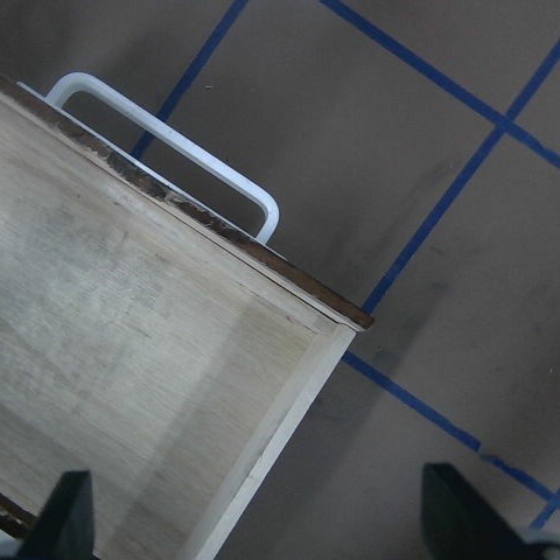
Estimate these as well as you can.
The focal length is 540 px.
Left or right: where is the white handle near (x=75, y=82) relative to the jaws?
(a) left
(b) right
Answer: a
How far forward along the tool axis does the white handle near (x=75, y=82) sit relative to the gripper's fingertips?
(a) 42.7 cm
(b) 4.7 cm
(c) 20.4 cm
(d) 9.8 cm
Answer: c
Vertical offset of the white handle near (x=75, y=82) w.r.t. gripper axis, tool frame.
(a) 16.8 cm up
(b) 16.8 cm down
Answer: a
